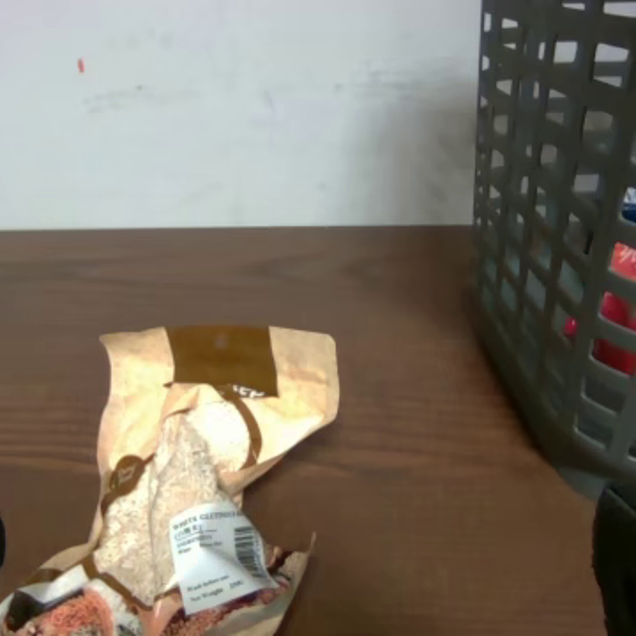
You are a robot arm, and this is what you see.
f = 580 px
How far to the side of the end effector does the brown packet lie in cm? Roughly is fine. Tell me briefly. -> 3 cm left, more or less.
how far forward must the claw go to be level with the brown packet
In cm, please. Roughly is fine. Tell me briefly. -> Around 21 cm to go.
